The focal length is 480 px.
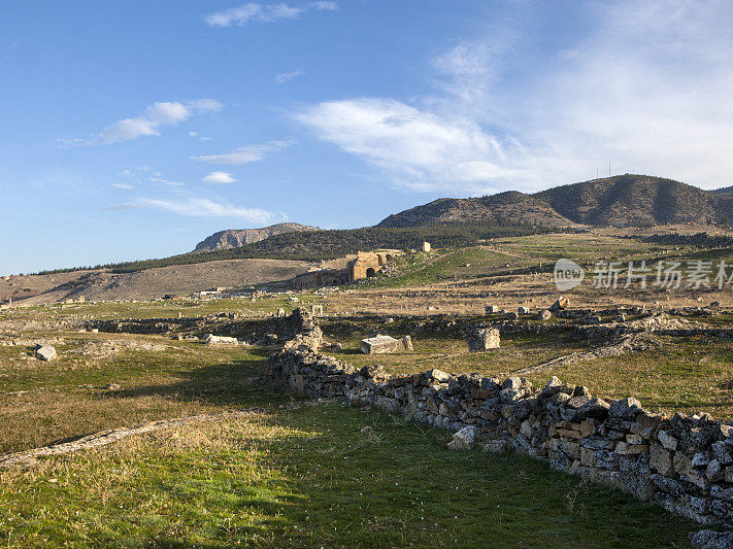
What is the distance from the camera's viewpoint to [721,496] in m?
6.71

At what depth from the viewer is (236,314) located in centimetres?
4992

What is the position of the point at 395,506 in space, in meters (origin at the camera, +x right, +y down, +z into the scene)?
(0.47, 3.76, 7.68)

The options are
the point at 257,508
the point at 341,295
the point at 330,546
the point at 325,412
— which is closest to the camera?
the point at 330,546

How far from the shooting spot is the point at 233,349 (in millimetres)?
34729

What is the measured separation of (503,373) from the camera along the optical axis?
772 inches

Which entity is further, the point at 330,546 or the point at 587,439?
the point at 587,439

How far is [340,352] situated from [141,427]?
17.7m

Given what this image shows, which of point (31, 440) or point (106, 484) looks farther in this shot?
point (31, 440)

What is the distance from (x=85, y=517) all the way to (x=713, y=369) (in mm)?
20745

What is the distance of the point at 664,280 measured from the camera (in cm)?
5408

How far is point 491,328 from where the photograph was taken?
3016 centimetres

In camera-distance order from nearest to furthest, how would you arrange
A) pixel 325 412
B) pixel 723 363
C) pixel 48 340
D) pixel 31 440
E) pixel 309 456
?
1. pixel 309 456
2. pixel 31 440
3. pixel 325 412
4. pixel 723 363
5. pixel 48 340

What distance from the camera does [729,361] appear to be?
19584 millimetres

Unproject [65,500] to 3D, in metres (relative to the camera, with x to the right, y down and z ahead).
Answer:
(-4.76, 3.58, 7.55)

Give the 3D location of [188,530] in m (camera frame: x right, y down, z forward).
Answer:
(-2.45, 3.54, 6.56)

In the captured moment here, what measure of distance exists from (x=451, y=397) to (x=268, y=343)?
92.2ft

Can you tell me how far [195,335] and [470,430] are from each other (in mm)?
36600

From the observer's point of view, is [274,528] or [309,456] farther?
[309,456]

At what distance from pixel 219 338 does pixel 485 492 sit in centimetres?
3236

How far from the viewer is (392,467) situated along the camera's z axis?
9.79m

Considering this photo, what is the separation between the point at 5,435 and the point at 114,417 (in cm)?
286

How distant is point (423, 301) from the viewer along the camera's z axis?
182ft
